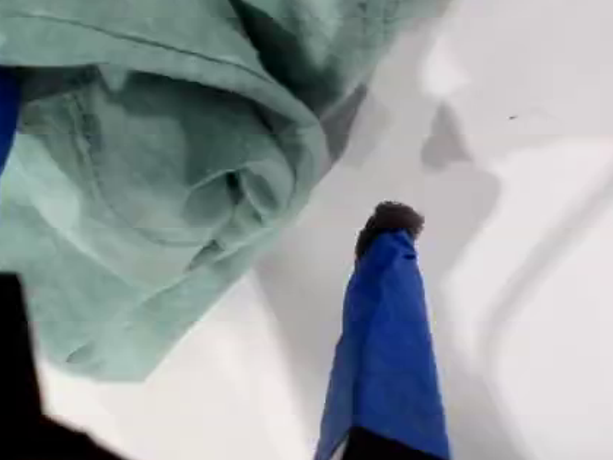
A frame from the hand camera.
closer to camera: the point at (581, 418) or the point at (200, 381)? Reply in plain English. Going with the point at (581, 418).
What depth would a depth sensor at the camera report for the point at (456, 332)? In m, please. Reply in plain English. Somewhere near 0.212 m.
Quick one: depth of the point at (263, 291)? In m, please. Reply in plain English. 0.226 m, roughly.
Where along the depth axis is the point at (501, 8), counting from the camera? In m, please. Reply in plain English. About 0.177 m.
